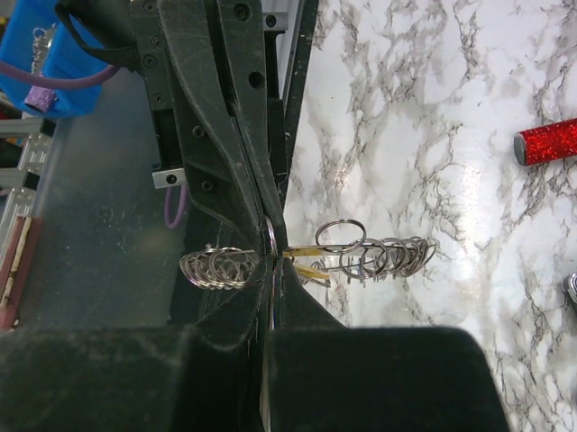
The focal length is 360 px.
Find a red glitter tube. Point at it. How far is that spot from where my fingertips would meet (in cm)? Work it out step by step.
Where the fingertips would meet: at (276, 264), depth: about 14.9 cm
Red glitter tube: at (547, 143), depth: about 36.8 cm
Ahead = object depth - fingertip depth = 36.8 - 14.9 = 21.9 cm
Right of the fingertips: about 27.6 cm
Down from the fingertips: about -9.8 cm
Straight-line distance = sqrt(ahead^2 + right^2 + down^2) = sqrt(21.9^2 + 27.6^2 + (-9.8)^2) = 36.6 cm
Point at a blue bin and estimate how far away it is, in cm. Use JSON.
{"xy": [67, 62], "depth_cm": 62.0}
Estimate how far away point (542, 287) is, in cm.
36.8
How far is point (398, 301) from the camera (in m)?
0.415
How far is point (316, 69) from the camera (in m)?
0.535
